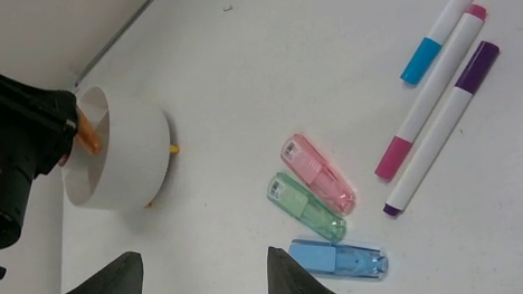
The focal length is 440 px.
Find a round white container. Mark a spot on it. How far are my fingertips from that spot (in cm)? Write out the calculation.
Where the fingertips would meet: at (204, 259), depth ≈ 14.9 cm
Round white container: at (122, 179), depth ≈ 49.7 cm
Ahead = object depth - fingertip depth = 49.7 - 14.9 = 34.8 cm
Right of the fingertips ≈ -10.5 cm
Down from the fingertips ≈ -4.5 cm
Straight-line distance = sqrt(ahead^2 + right^2 + down^2) = sqrt(34.8^2 + (-10.5)^2 + (-4.5)^2) = 36.6 cm
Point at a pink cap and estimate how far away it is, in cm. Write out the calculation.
Pixel: (400, 148)
Opposite edges: (382, 178), (403, 140)
Apparent size = sqrt((403 - 382)^2 + (178 - 140)^2) = 43 px
Physical size ≈ 3.0 cm
Depth = focal length * physical size / apparent size = 440 * 3.0 / 43 = 30.7 cm
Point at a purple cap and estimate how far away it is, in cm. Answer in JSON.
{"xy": [484, 56], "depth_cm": 26.7}
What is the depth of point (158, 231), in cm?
55.8
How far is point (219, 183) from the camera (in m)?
0.47
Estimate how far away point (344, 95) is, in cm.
35.4
